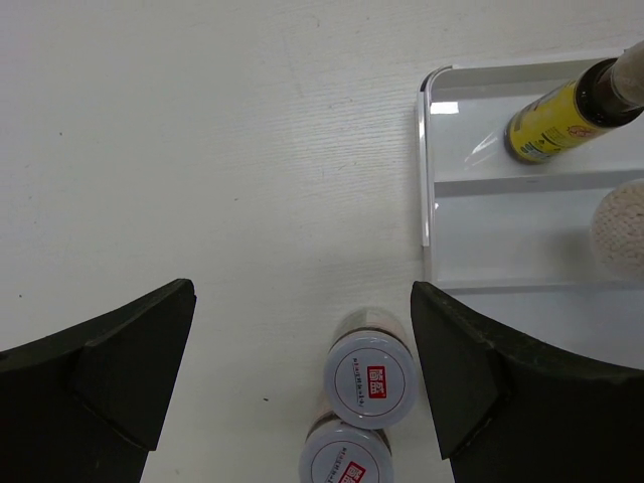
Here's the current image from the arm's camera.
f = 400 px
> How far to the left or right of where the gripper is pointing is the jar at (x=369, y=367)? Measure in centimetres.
Right: 4.0cm.
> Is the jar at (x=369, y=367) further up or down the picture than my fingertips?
Down.
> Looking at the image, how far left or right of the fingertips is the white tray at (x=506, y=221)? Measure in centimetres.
Right: 16.0cm.
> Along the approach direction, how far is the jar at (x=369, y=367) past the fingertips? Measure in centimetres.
1.7cm.
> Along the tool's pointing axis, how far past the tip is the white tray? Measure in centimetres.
13.6cm.
